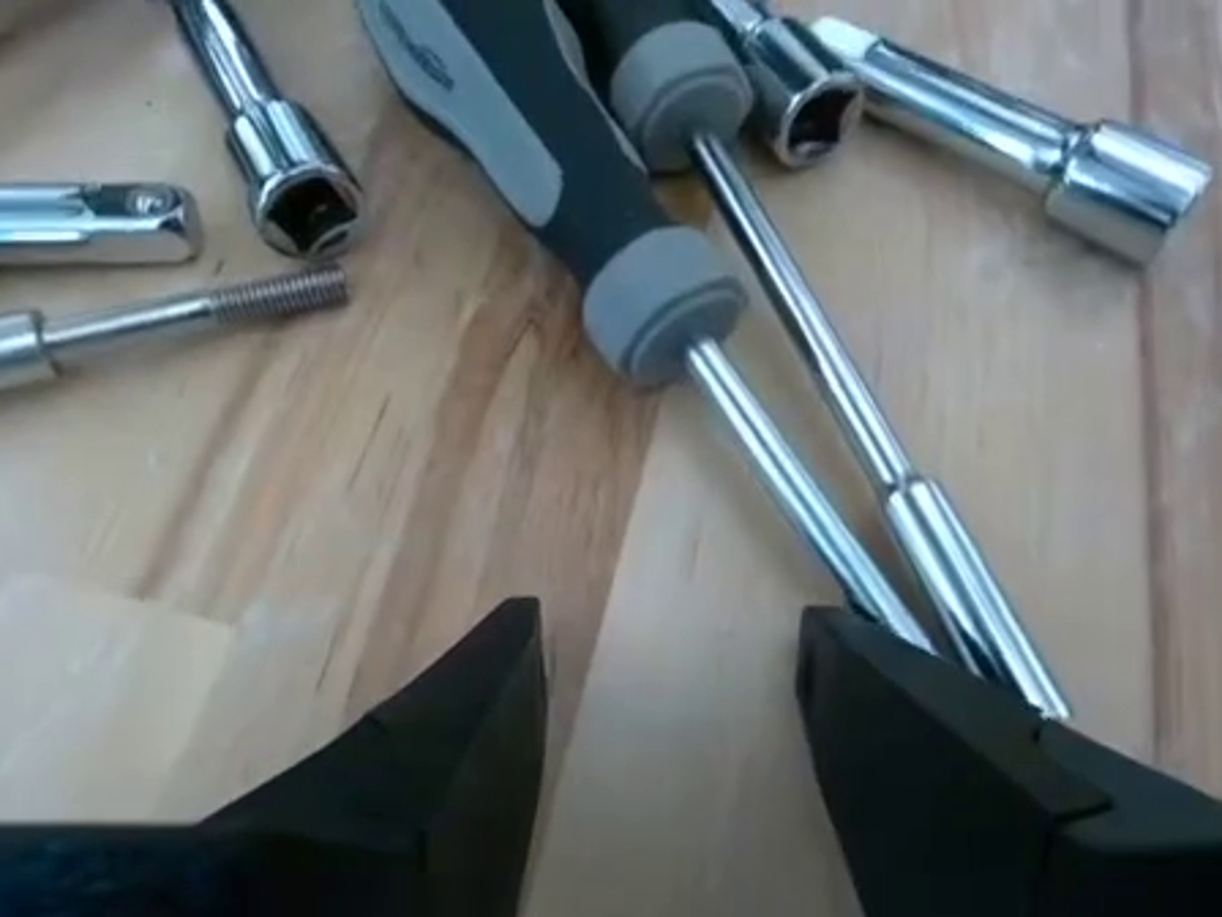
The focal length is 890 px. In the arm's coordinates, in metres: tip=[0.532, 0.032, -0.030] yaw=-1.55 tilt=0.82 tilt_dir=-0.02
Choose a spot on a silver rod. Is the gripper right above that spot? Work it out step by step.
Silver rod: pixel (778, 465)
Where the gripper would land: (677, 644)
Offset right in the picture ≈ 0.012 m
Offset up in the picture ≈ 0.020 m
Picture right, in the arm's axes = (cos(yaw), sin(yaw)) = (cos(-1.55), sin(-1.55)) = (0.021, -1.000)
Picture up, in the arm's axes = (-sin(yaw), cos(yaw)) = (1.000, 0.021)
Move = offset right × picture right + offset up × picture up = 0.012 × (0.021, -1.000) + 0.020 × (1.000, 0.021) = (0.020, -0.012) m
New position = tip + move = (0.532, 0.032) + (0.020, -0.012) = (0.552, 0.020) m
Distance to move = √(0.020² + (-0.012)²) = 0.023 m
Lined up (within 0.02 m)? 0.023 ≥ 0.02, so no
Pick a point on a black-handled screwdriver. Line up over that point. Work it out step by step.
Black-handled screwdriver: pixel (481, 55)
Where the gripper would land: (677, 644)
Offset right in the picture ≈ -0.026 m
Offset up in the picture ≈ 0.070 m
Picture right, in the arm's axes = (cos(yaw), sin(yaw)) = (cos(-1.55), sin(-1.55)) = (0.021, -1.000)
Picture up, in the arm's axes = (-sin(yaw), cos(yaw)) = (1.000, 0.021)
Move = offset right × picture right + offset up × picture up = -0.026 × (0.021, -1.000) + 0.070 × (1.000, 0.021) = (0.069, 0.027) m
New position = tip + move = (0.532, 0.032) + (0.069, 0.027) = (0.601, 0.059) m
Distance to move = √(0.069² + 0.027²) = 0.074 m
Lined up before the move (within 0.02 m)? 0.074 ≥ 0.02, so no
